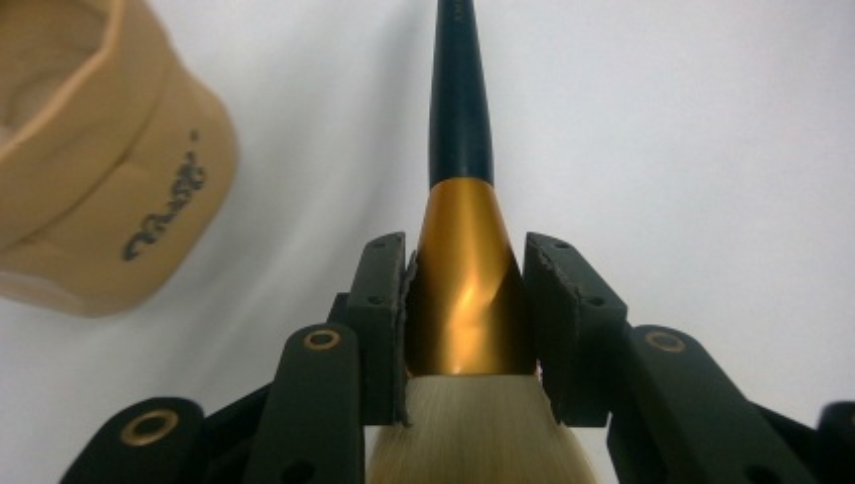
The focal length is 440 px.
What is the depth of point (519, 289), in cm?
9.0
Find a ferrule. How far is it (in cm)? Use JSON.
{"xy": [464, 303], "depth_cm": 8.4}
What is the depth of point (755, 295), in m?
0.17
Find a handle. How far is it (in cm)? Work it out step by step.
Position in the image: (460, 111)
Edge pixels: (432, 93), (484, 93)
Span in pixels = 484 - 432 = 52 px
True span ≈ 1.3 cm
Distance from the camera = focal length · true span / span in pixels = 440 · 1.3 / 52 = 11.0 cm
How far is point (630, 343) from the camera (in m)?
0.07
